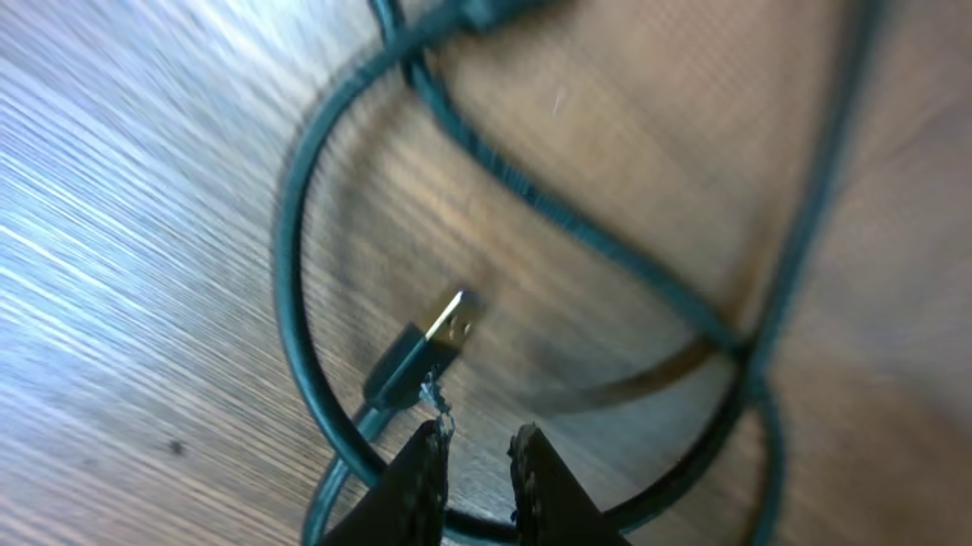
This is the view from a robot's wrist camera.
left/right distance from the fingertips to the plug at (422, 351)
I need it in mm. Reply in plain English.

Probably 14 millimeters left.

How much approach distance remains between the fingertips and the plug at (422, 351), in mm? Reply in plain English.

Still 25 millimeters.

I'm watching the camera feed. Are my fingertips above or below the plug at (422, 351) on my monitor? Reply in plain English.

In the image, the fingertips are below the plug at (422, 351).

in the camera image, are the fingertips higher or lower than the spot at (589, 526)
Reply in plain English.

The fingertips are higher in the camera image.

